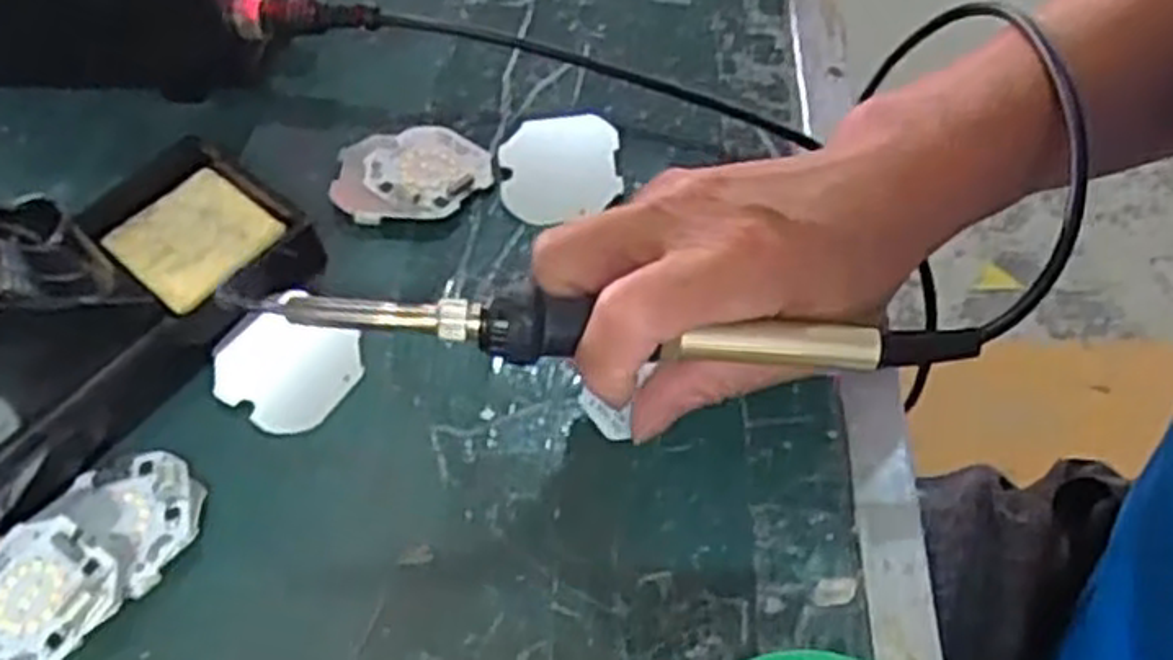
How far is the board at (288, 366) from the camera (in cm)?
38.1
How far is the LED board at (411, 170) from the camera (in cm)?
42.8
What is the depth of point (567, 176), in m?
0.422
